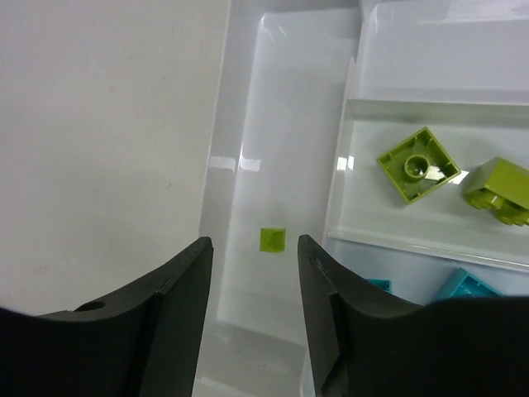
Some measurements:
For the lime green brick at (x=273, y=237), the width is 0.017m.
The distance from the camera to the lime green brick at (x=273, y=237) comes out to 0.220m.
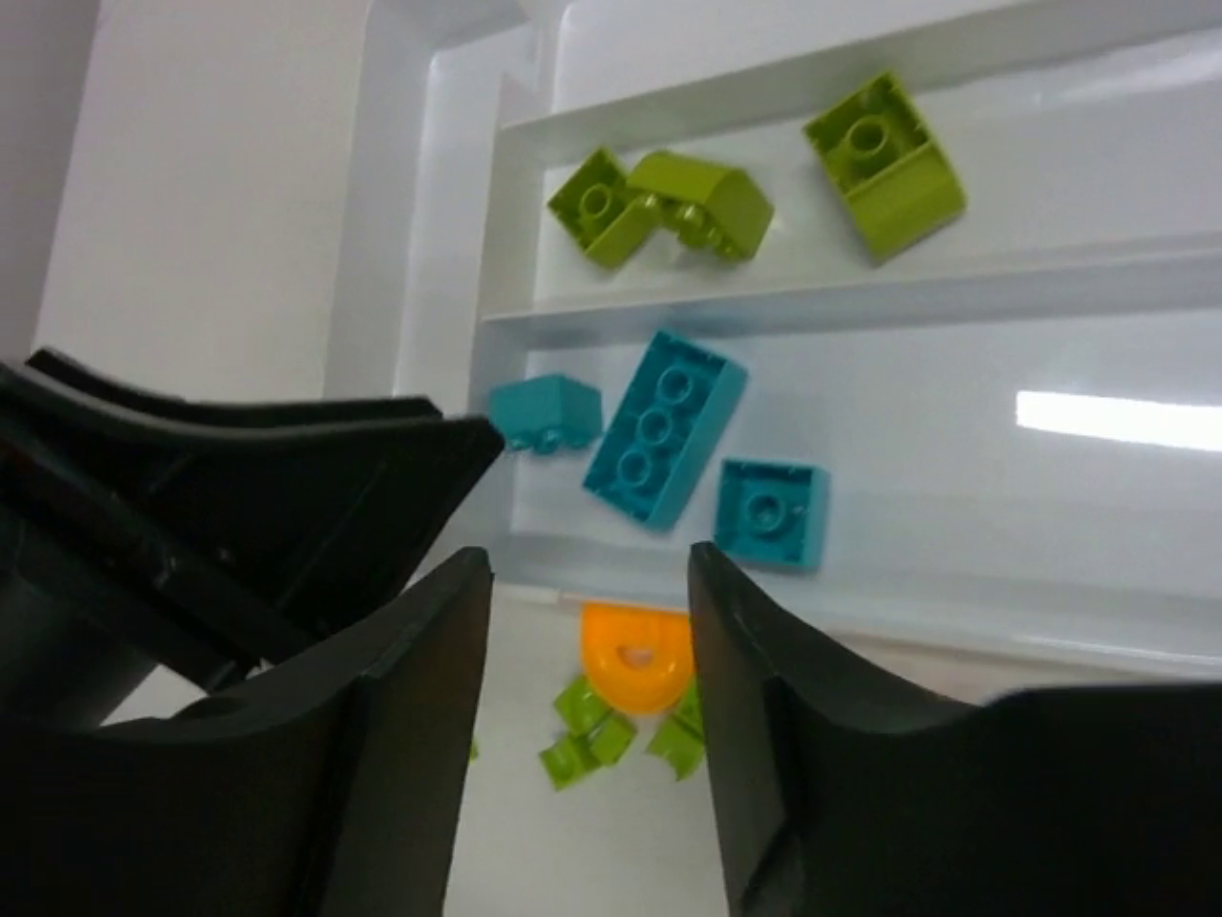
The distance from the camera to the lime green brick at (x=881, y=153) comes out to 0.232m.
